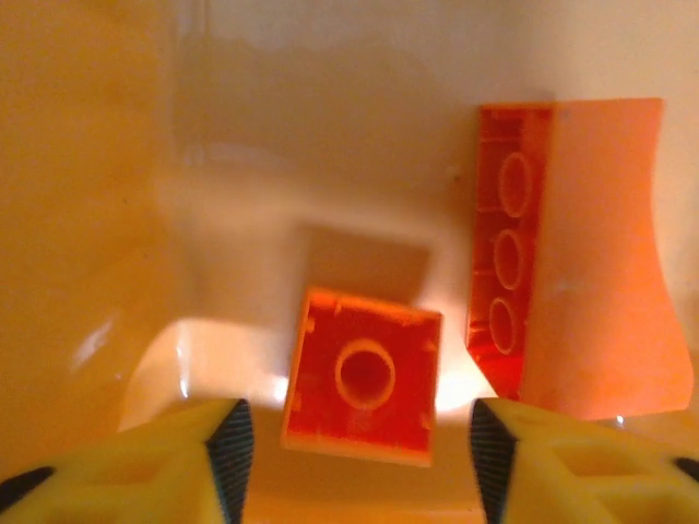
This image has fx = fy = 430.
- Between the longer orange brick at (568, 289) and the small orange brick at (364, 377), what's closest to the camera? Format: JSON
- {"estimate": "longer orange brick"}
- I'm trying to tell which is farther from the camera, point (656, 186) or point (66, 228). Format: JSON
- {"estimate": "point (656, 186)"}
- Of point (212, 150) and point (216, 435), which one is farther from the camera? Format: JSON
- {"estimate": "point (212, 150)"}
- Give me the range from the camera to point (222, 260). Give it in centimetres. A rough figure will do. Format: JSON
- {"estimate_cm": 10}
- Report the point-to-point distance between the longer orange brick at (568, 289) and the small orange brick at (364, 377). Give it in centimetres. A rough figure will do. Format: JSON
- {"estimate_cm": 5}
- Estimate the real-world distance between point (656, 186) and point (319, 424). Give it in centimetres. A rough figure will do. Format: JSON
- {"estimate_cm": 10}
